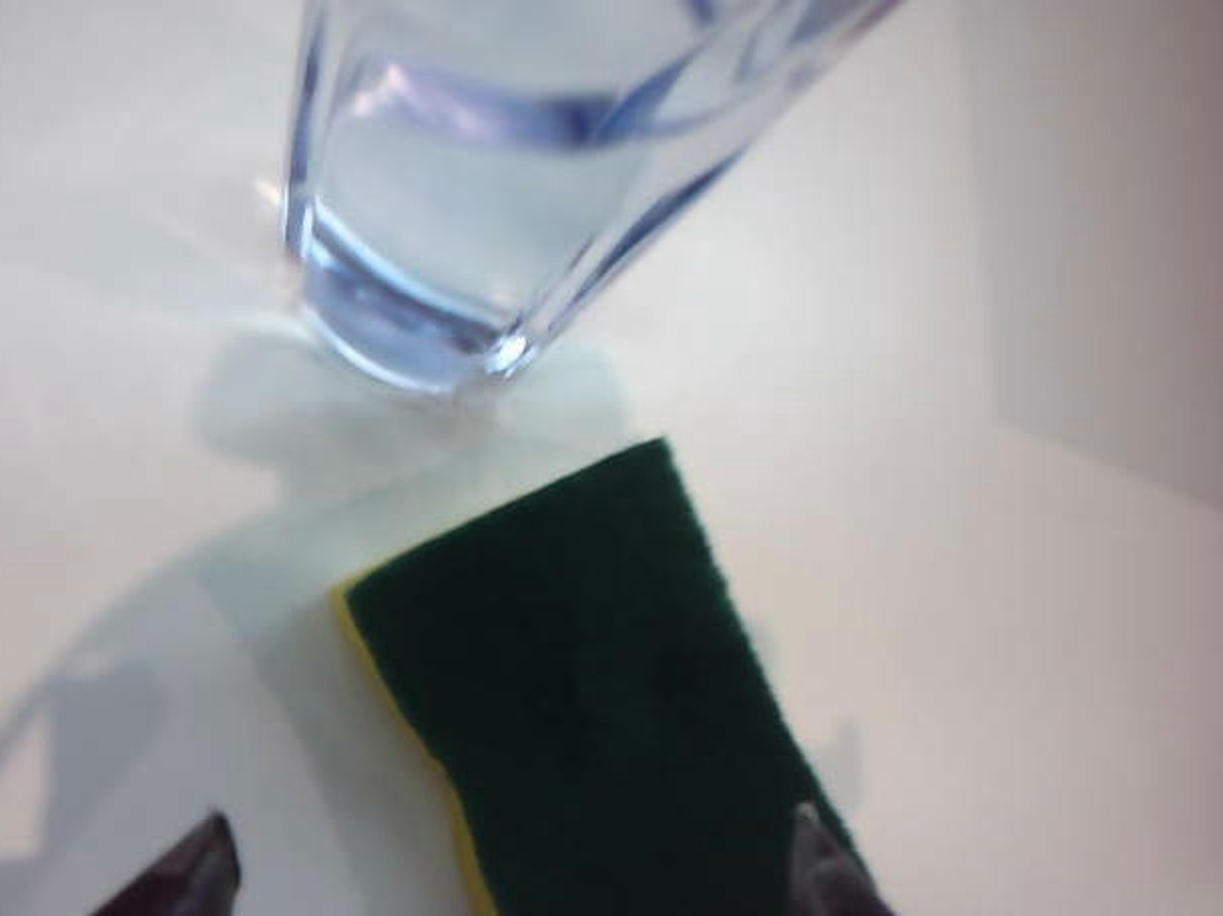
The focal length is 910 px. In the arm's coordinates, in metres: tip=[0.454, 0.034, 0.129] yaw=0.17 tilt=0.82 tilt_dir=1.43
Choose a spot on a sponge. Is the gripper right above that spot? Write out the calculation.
Sponge: at (591, 712)
Going straight down, the gripper lands at: (396, 791)
Gap right in the picture ~ 0.030 m
Gap up in the picture ~ 0.015 m
Picture right, in the arm's axes = (cos(yaw), sin(yaw)) = (cos(0.17), sin(0.17)) = (0.986, 0.169)
Picture up, in the arm's axes = (-sin(yaw), cos(yaw)) = (-0.169, 0.986)
Move = gap right * picture right + gap up * picture up = 0.030 * (0.986, 0.169) + 0.015 * (-0.169, 0.986) = (0.027, 0.020) m
Target = tip + move = (0.454, 0.034) + (0.027, 0.020) = (0.481, 0.054) m
Length of the move = sqrt(0.027**2 + 0.020**2) = 0.034 m
Lined up (within 0.02 m)? 0.034 >= 0.02, so no
